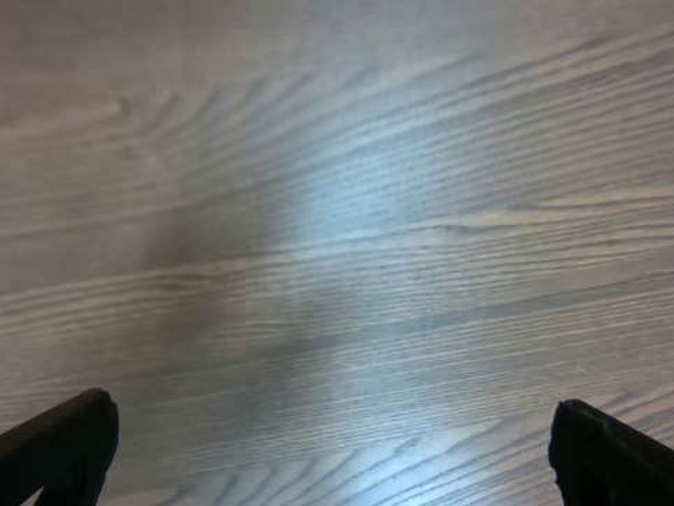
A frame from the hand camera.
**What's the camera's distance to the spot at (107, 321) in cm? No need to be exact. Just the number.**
33

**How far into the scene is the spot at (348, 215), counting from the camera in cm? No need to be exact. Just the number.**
34

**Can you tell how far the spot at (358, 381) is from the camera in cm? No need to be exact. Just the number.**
35

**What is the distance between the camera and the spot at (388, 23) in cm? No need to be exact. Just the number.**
34

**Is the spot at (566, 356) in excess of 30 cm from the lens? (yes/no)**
Yes

